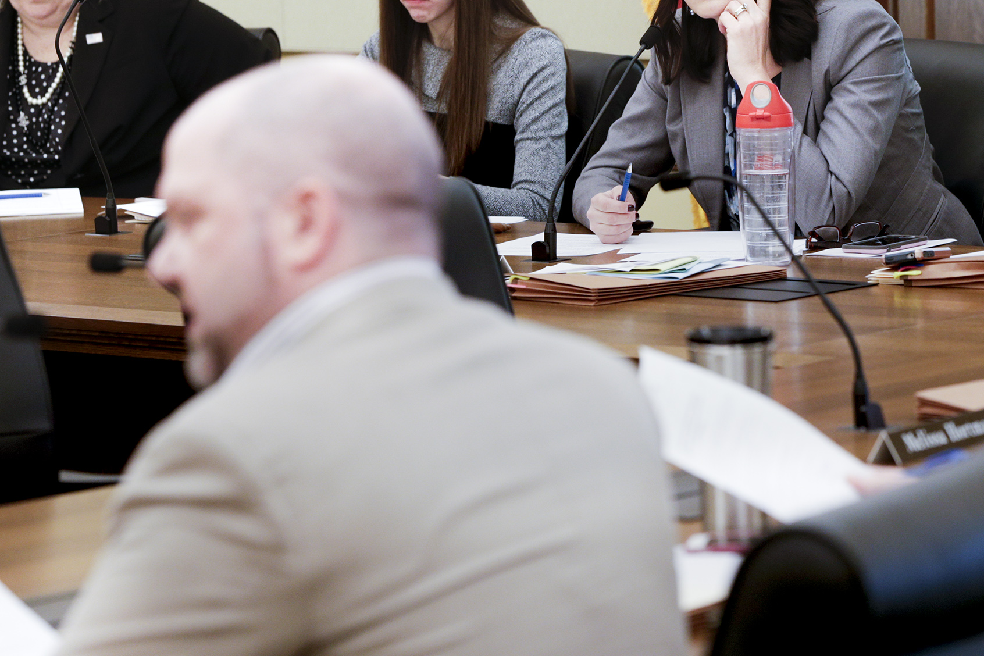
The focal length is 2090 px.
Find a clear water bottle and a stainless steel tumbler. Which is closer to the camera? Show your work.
Clear water bottle: pixel (766, 173), depth ≈ 331.0 cm
Stainless steel tumbler: pixel (755, 375), depth ≈ 198.0 cm
Depths: 198.0 < 331.0
Answer: stainless steel tumbler
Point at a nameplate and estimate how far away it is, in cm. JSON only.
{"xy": [937, 436], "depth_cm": 209.4}
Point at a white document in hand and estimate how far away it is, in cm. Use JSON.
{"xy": [745, 441], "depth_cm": 184.5}
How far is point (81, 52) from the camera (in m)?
4.609
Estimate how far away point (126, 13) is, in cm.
465.6
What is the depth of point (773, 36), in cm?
374.8
